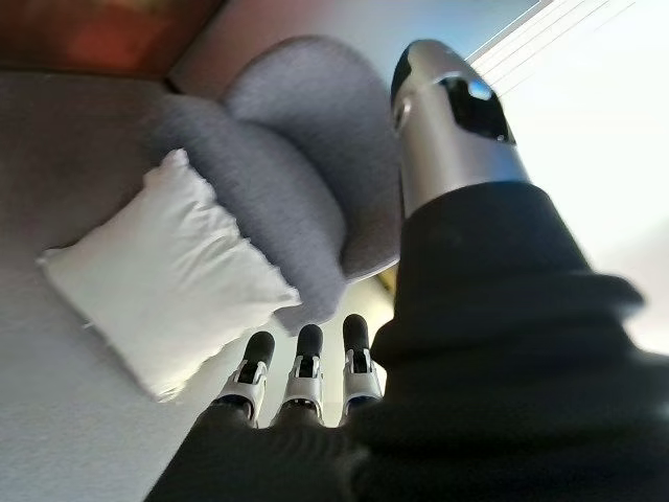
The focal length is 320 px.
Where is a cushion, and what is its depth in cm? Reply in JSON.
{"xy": [168, 281], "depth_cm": 58.3}
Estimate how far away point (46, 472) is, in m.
0.499
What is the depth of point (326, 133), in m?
1.098
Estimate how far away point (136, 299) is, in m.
0.591
